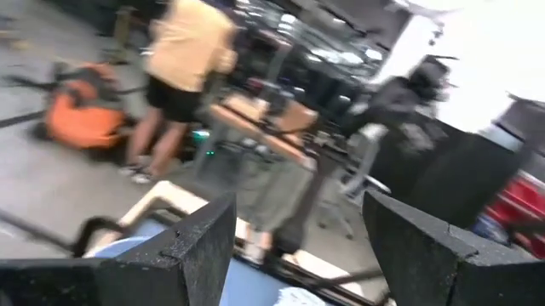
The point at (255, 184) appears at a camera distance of 2.5 metres.
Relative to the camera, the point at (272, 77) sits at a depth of 3.6 metres.
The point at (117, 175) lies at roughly 1.9 metres from the camera.
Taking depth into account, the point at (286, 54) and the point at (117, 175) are 2.7 metres apart.
